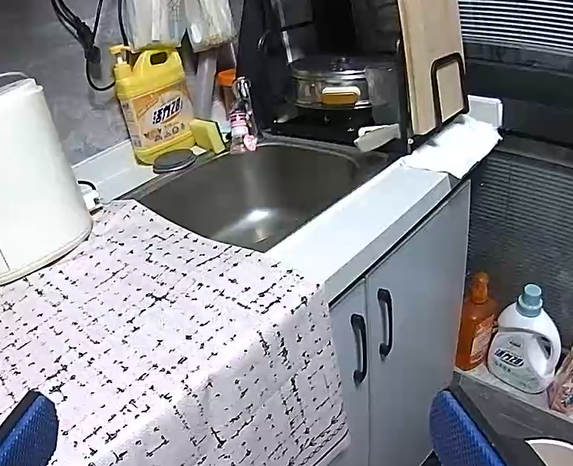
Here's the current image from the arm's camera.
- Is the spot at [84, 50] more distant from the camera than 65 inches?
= no
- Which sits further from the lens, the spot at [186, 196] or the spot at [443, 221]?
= spot at [186, 196]
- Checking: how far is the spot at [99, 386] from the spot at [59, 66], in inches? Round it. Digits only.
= 25
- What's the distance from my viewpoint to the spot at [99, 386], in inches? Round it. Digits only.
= 16
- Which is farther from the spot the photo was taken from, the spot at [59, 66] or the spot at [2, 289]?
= spot at [59, 66]
